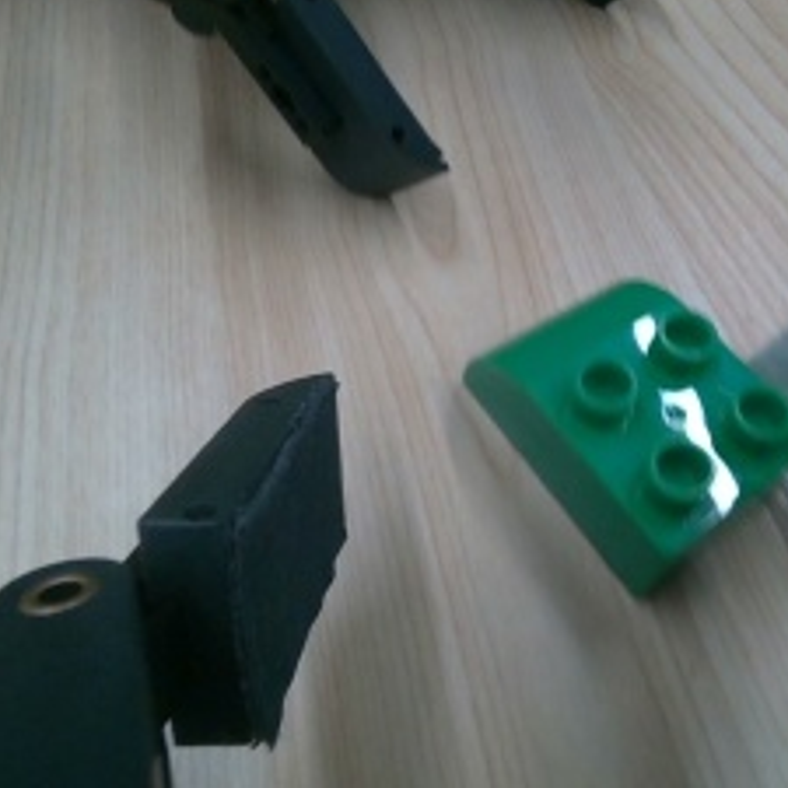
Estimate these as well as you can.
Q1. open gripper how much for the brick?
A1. 4 cm

